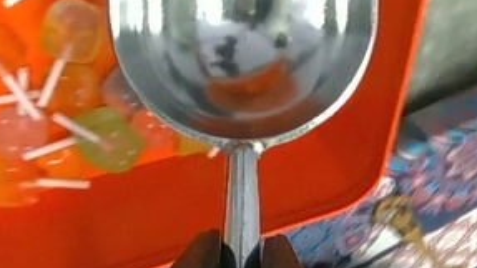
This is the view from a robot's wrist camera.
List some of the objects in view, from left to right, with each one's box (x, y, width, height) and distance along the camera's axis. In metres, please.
lollipop: [48, 63, 55, 54]; 0.236 m
lollipop: [75, 107, 70, 66]; 0.253 m
lollipop: [101, 67, 44, 48]; 0.242 m

